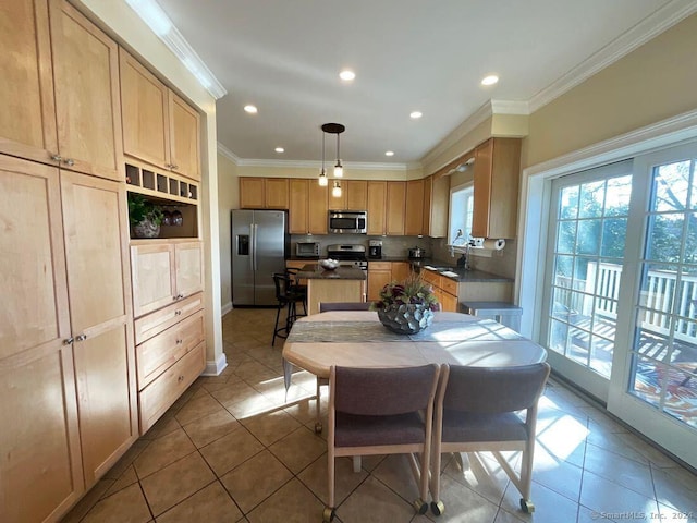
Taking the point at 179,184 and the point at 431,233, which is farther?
the point at 431,233

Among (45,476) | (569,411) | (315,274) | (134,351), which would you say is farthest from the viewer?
(315,274)

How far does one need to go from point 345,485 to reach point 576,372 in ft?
7.39

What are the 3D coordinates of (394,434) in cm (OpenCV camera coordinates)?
(21, 80, 131)

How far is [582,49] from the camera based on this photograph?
1.95 metres

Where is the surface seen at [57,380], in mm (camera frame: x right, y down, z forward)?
(-1243, 509, 1209)

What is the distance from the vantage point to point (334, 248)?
543cm

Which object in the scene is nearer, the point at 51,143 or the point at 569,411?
the point at 51,143

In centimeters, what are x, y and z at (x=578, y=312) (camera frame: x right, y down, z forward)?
(204, 45, 250)

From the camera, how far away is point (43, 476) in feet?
3.80

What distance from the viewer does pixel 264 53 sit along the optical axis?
81.0 inches

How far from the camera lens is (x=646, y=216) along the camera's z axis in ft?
6.29

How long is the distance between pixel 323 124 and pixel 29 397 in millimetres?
3255

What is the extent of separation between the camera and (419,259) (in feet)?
17.4

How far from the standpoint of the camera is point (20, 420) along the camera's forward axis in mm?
1071

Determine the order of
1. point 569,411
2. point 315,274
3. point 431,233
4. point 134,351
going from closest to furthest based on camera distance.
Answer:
point 134,351
point 569,411
point 315,274
point 431,233

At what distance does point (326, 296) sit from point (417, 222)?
9.22 ft

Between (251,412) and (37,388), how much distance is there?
1.29m

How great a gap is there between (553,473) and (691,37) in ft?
8.24

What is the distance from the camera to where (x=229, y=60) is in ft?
7.03

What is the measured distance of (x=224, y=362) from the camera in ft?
9.29

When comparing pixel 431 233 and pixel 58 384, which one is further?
pixel 431 233

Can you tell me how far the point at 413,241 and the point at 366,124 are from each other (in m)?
2.95
